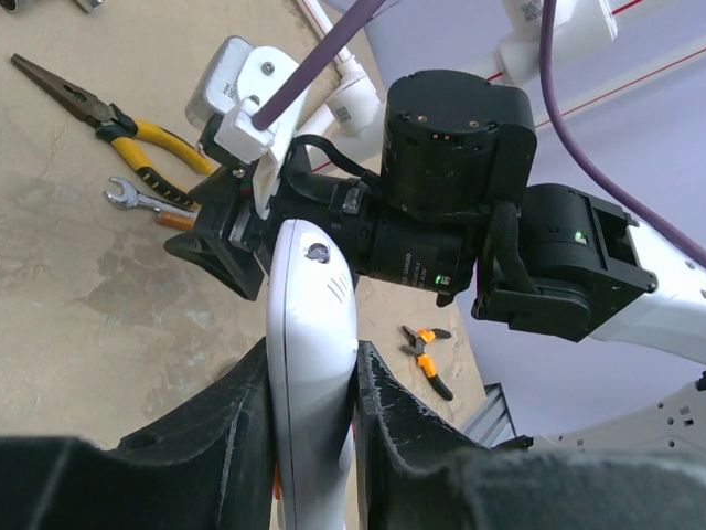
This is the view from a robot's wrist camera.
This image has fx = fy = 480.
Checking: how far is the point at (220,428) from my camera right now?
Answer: About 7.6 cm
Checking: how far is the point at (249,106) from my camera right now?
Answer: About 19.8 cm
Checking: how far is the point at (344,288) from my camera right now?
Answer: About 10.7 cm
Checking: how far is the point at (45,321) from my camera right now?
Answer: About 28.9 cm
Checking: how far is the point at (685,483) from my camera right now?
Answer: About 3.2 cm
